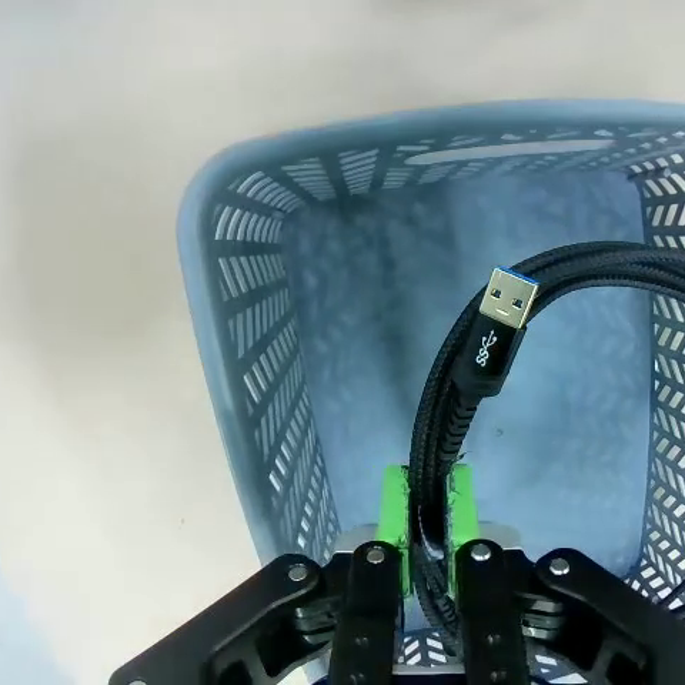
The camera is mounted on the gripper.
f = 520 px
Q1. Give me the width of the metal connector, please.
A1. 11 mm

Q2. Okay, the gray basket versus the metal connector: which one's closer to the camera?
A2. the metal connector

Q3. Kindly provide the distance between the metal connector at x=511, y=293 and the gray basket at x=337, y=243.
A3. 150 mm

